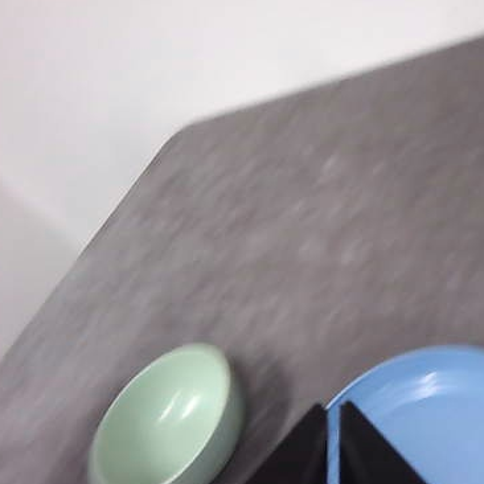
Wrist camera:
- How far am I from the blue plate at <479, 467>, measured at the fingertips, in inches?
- 11.0 inches
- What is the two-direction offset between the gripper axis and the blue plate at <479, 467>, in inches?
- 3.6 inches right, then 6.8 inches down
